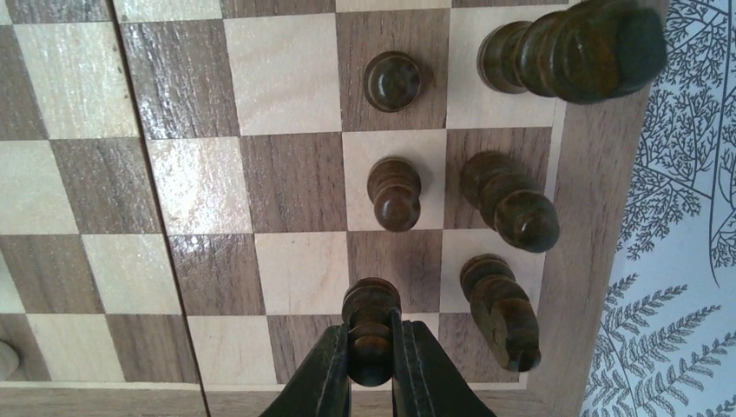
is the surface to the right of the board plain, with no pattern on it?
no, it has dark branch and leaf drawings on it.

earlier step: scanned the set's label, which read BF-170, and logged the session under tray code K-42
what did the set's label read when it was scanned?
it read BF-170

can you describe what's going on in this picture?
a wooden board with light and dark squares is seen from above, with several dark brown wooden pieces standing toward its right side. a dark two-fingered gripper reaches in from the bottom, around one of the pieces. to the right of the board there's a pale surface with dark branch and leaf drawings.

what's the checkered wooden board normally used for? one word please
chess

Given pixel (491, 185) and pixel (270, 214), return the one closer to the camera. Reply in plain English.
Going with pixel (491, 185).

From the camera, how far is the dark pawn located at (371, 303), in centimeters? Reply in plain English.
Its depth is about 10.0 centimeters.

